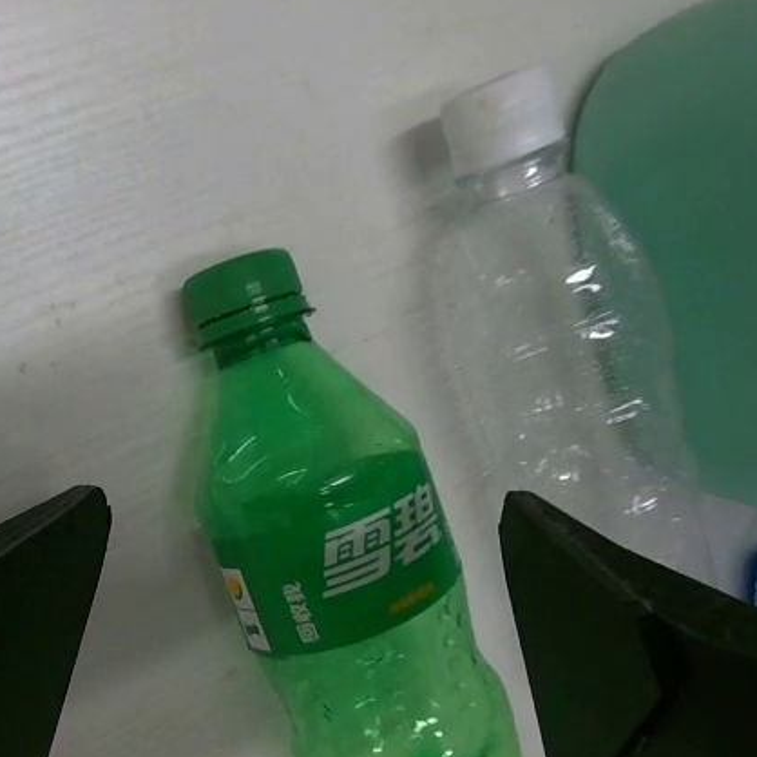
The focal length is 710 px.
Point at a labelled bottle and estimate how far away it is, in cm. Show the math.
Position in the image: (558, 344)
Edge pixels: (452, 359), (665, 318)
Span in the image = sqrt((665 - 452)^2 + (359 - 318)^2) = 217 px
Actual span: about 6.3 cm
Distance from the camera = focal length * actual span / span in the image = 710 * 6.3 / 217 = 20.6 cm
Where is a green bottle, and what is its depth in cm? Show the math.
Position in the image: (321, 513)
Edge pixels: (231, 593), (445, 519)
Span in the image = sqrt((445 - 231)^2 + (593 - 519)^2) = 226 px
Actual span: about 5.5 cm
Distance from the camera = focal length * actual span / span in the image = 710 * 5.5 / 226 = 17.3 cm
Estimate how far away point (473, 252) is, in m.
0.209
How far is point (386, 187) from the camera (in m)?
0.215
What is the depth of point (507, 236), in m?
0.198
